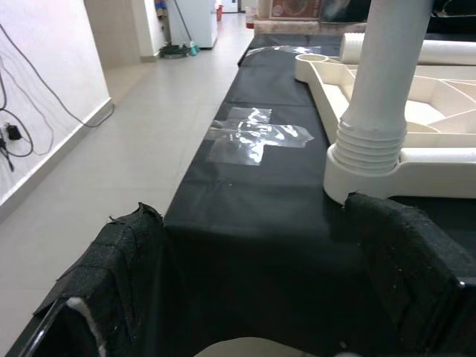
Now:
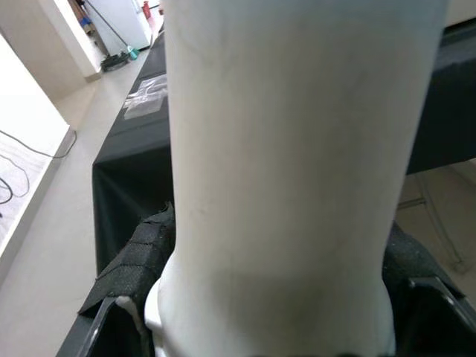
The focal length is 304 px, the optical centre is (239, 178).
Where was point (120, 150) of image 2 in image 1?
[205, 216]
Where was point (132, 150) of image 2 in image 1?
[222, 224]
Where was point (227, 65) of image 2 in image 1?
out of view
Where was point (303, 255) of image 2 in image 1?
out of view
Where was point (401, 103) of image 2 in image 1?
out of view
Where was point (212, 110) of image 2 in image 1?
out of view
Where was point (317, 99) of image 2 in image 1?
out of view
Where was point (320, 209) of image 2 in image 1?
out of view
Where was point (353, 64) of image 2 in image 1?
out of view
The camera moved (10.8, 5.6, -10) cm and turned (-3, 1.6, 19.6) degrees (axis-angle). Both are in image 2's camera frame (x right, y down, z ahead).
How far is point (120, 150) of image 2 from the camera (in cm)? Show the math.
Match in image 1: (205, 216)
Lens distortion: small
Corrected for the turn = (205, 216) rotated by (3, -1.6, -19.6) degrees = (209, 211)
Parallax in x = 209 - 120 = 89 px
Pixels from centre = 209 - 239 = -30 px
Depth = (focal length * move right - pixels from centre * move ahead) / parallax = (304 * 10.8 - (-30) * (-10)) / 89 = (3283.2 - 300) / 89 = 2983.2 / 89 = 33.5 cm
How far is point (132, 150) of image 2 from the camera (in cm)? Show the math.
Match in image 1: (222, 224)
Lens distortion: small
Corrected for the turn = (222, 224) rotated by (3, -1.6, -19.6) degrees = (227, 213)
Parallax in x = 227 - 132 = 95 px
Pixels from centre = 227 - 239 = -12 px
Depth = (focal length * move right - pixels from centre * move ahead) / parallax = (304 * 10.8 - (-12) * (-10)) / 95 = (3283.2 - 120) / 95 = 3163.2 / 95 = 33.3 cm
